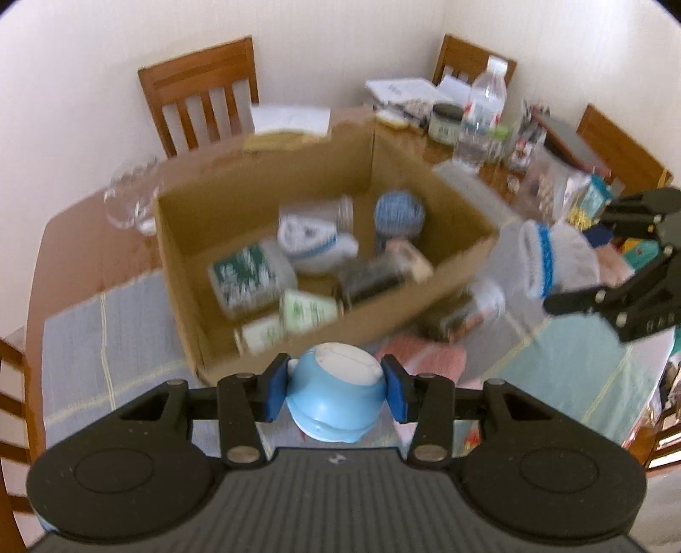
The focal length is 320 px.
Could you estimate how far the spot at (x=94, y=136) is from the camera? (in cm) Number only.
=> 71.3
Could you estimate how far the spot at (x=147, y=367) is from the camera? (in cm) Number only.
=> 27.6
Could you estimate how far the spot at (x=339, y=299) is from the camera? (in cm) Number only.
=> 30.1
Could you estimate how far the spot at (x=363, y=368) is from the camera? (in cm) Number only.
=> 12.4
